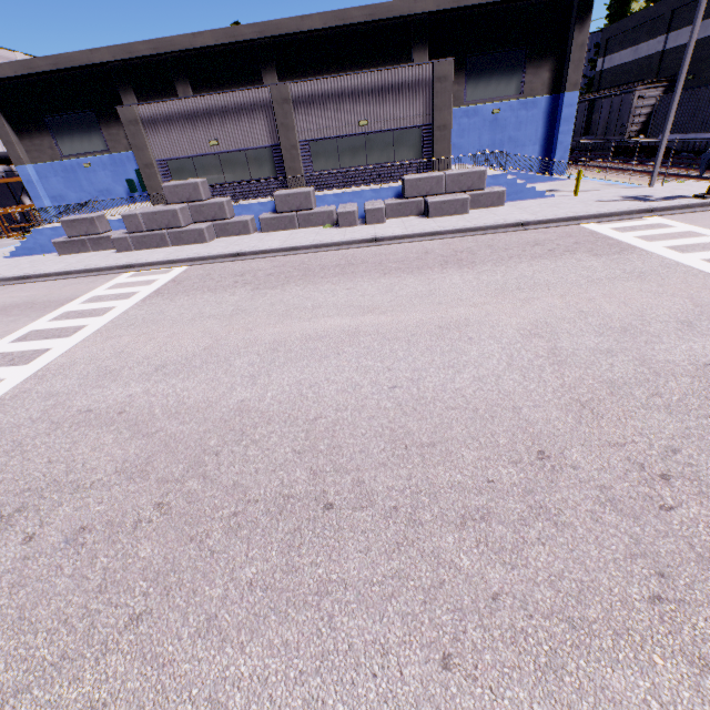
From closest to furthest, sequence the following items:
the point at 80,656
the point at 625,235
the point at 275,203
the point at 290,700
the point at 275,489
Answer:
the point at 290,700 < the point at 80,656 < the point at 275,489 < the point at 625,235 < the point at 275,203

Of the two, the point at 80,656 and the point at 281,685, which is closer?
the point at 281,685

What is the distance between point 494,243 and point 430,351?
26.8 feet

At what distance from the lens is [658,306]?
757 centimetres

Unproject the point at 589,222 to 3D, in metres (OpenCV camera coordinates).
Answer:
(9.29, -5.25, 14.05)

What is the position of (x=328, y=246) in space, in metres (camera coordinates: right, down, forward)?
(-1.11, -4.63, 15.18)

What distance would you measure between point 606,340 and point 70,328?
1352 centimetres

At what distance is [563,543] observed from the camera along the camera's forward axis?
11.7ft

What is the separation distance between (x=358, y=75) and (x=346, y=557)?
824 inches

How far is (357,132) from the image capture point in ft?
61.1

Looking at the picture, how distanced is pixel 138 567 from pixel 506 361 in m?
6.12

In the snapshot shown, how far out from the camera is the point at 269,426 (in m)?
5.60

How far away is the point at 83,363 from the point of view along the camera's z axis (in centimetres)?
827

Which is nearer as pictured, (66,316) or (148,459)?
(148,459)

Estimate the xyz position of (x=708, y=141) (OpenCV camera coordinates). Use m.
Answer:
(21.41, -12.94, 21.52)

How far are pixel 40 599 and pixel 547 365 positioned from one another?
743cm

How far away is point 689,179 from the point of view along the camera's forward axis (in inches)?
722

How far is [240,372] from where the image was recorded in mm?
7141

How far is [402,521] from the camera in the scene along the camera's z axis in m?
3.95

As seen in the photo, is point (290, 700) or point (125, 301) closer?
point (290, 700)

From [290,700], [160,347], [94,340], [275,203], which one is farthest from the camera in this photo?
[275,203]

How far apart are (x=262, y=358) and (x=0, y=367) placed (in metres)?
6.68

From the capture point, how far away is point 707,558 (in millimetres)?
3293
